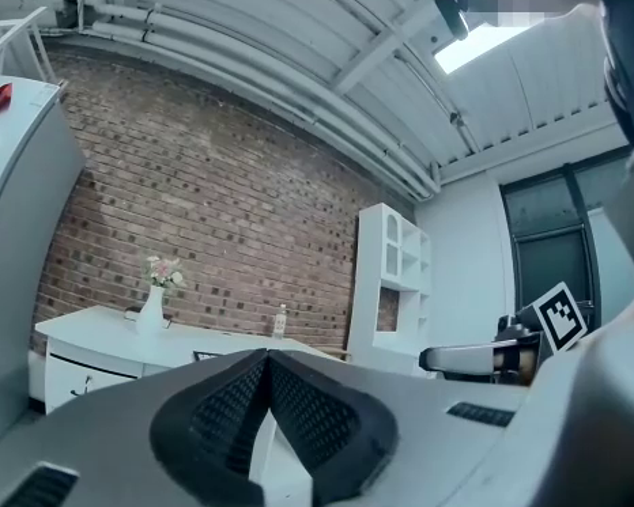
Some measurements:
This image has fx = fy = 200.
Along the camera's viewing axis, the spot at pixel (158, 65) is 0.95 metres out.
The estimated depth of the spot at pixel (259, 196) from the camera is 1.40 metres.
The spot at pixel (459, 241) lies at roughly 2.32 metres from the camera.
